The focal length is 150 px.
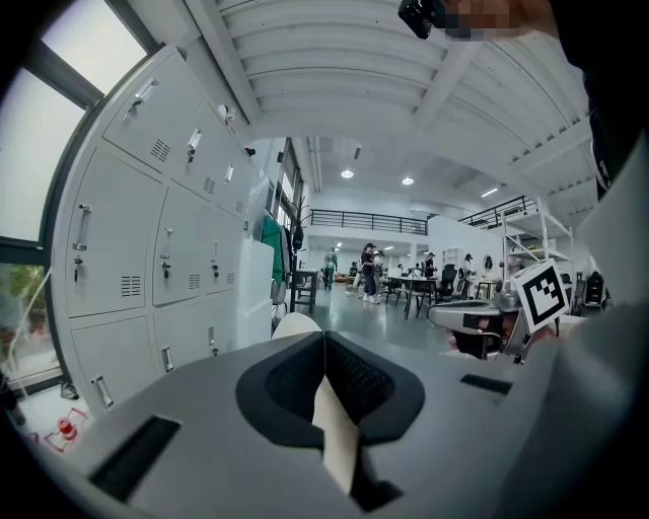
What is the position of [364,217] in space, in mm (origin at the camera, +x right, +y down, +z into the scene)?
(1625, -1572, 5776)

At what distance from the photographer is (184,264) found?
1.655 ft

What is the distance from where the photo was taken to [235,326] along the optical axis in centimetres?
92.1

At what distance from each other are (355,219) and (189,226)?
226.46 inches

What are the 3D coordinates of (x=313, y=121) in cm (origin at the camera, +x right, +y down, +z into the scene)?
(-10.0, -151.8, 137.0)

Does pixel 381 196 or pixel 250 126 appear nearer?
pixel 250 126

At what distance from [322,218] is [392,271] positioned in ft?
11.318

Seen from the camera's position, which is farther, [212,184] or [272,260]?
[272,260]

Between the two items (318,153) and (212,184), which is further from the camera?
(318,153)

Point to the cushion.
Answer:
[337,438]

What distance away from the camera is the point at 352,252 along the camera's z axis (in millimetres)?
5814

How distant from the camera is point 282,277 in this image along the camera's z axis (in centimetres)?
195.8

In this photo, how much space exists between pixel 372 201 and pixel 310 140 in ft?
10.825

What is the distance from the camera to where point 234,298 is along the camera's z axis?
911 mm

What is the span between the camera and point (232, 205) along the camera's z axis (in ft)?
2.662

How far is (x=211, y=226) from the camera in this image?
0.657 meters

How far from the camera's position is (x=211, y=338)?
26.21 inches

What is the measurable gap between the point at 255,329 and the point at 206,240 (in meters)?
0.766
